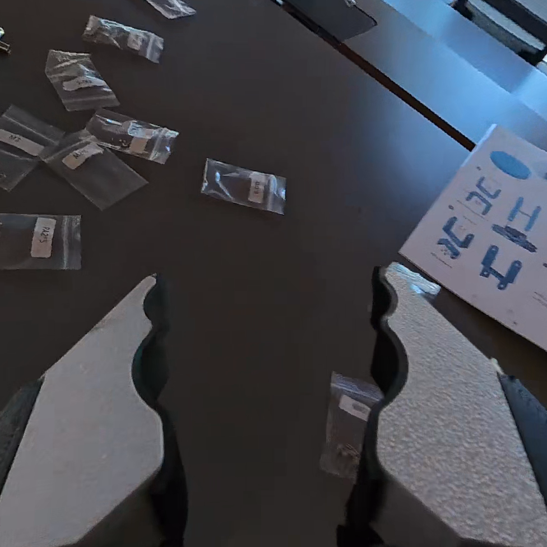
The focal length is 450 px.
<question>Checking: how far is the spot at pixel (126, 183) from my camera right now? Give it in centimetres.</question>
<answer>roughly 31.9 cm</answer>
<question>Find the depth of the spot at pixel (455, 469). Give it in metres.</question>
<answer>roughly 0.069 m</answer>
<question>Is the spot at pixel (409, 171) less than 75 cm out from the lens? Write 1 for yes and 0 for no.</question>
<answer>1</answer>
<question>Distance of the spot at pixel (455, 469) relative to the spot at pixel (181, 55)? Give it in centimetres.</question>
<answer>roughly 43.6 cm</answer>
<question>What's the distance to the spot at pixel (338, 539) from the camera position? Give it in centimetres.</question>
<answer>roughly 22.5 cm</answer>
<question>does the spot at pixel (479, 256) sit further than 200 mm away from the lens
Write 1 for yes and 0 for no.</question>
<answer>1</answer>
